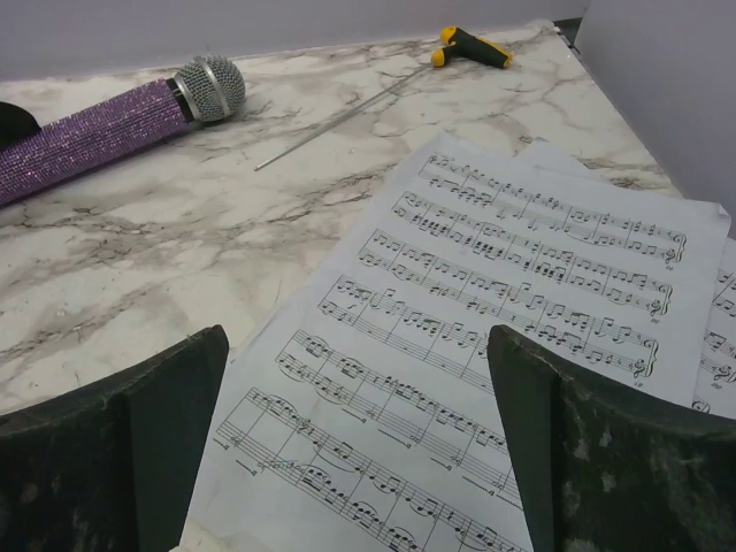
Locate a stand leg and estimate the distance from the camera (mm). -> no stand leg visible
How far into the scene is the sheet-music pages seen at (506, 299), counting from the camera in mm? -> 265 mm
